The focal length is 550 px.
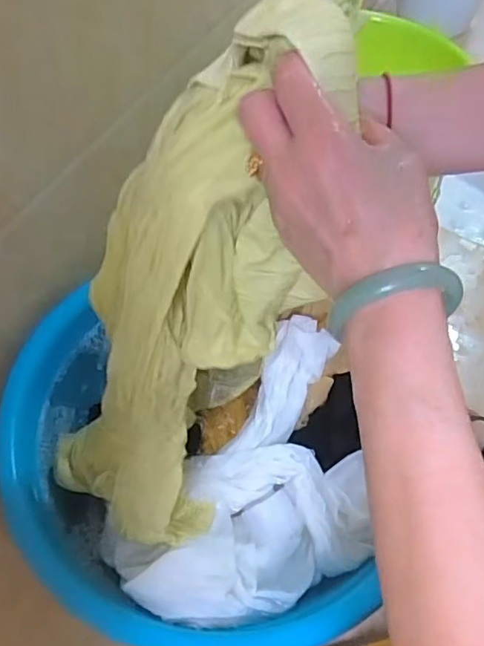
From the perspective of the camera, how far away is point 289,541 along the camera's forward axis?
1.862 ft

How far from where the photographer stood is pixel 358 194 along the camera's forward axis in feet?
0.841

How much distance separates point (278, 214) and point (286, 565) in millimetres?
408

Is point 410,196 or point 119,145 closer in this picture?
point 410,196

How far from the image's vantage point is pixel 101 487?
0.584 m

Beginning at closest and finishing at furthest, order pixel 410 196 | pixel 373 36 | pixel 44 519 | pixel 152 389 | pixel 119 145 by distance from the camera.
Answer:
1. pixel 410 196
2. pixel 152 389
3. pixel 44 519
4. pixel 119 145
5. pixel 373 36

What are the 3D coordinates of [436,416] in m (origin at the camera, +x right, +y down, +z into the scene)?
(0.082, 0.041, 0.222)

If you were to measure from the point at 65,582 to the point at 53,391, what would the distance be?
0.757 ft

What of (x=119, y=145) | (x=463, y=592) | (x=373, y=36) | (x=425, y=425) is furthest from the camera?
(x=373, y=36)

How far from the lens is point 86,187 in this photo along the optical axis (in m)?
0.703

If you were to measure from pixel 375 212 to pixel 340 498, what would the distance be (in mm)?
410

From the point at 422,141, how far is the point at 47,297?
498 mm

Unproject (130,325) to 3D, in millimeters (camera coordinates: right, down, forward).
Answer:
(-86, 6, 435)

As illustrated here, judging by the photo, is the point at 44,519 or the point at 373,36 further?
the point at 373,36

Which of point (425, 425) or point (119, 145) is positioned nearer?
point (425, 425)

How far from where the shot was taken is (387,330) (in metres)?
0.245

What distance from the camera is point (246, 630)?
0.500 meters

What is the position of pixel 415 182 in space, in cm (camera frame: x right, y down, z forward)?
(8.4, -6.5, 26.8)

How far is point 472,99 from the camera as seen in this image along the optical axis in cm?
33.7

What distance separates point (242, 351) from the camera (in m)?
0.413

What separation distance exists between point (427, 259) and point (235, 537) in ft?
1.404

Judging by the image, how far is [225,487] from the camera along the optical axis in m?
0.592

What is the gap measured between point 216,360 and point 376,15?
0.649 m
